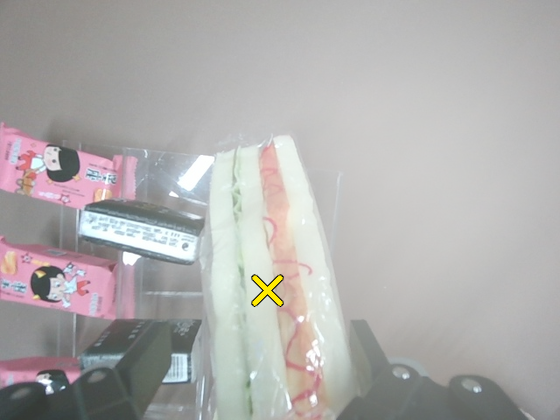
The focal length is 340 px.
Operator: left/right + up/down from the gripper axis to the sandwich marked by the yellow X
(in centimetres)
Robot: 0 to the right / 2 up
